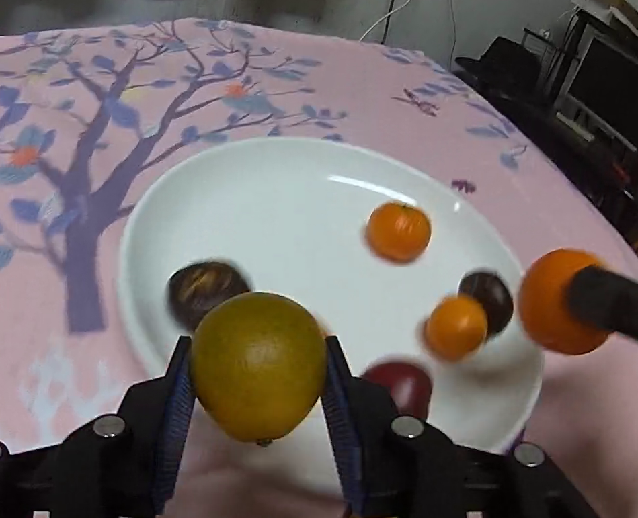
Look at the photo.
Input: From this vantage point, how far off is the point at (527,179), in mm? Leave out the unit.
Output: 440
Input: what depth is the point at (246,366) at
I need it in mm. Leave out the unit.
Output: 96
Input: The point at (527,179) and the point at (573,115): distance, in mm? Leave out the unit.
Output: 1245
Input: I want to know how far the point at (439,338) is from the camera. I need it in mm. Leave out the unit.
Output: 225
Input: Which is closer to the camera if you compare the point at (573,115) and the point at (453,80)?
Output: point at (453,80)
